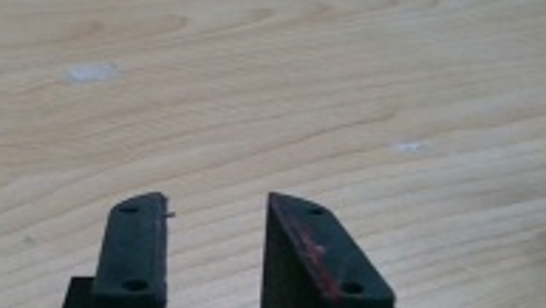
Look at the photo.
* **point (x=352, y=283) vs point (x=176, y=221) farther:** point (x=176, y=221)
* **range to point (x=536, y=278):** 20.4cm
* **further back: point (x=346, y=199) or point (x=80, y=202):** point (x=346, y=199)
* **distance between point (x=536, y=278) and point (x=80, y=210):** 14.1cm
